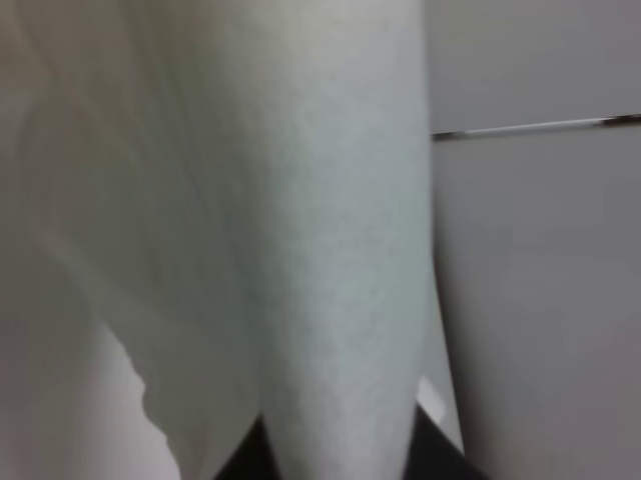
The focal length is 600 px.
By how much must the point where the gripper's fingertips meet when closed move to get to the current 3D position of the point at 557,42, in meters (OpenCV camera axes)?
(0.179, -0.186, 0.350)

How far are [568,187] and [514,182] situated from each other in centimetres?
4.9

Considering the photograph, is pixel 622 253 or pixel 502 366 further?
pixel 502 366

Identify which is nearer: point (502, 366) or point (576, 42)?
point (576, 42)

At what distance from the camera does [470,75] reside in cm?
53.4

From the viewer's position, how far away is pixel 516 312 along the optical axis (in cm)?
58.9

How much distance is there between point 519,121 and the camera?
0.518 meters

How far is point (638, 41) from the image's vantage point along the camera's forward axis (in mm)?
428

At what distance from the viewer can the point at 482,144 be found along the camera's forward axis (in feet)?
1.803

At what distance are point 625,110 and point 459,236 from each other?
7.76 inches

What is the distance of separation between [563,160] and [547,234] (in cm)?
6.9

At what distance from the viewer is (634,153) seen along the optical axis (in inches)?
17.98

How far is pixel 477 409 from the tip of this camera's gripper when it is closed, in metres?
0.601

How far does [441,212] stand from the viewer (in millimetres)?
608

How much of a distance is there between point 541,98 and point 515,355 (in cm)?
25.9

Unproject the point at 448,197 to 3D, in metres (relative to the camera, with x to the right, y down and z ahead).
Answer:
(0.128, -0.045, 0.596)

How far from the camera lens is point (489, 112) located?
53.4cm

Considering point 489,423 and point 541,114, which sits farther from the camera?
point 489,423

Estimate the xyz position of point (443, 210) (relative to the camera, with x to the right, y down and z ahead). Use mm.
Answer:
(125, -33, 605)

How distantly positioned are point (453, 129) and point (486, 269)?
14.1 cm

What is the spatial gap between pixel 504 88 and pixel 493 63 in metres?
0.023

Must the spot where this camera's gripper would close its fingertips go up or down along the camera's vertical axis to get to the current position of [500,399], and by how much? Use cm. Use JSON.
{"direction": "down", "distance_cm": 13.6}

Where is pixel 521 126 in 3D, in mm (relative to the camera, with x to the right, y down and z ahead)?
(173, -100, 518)

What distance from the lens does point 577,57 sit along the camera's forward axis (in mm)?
464
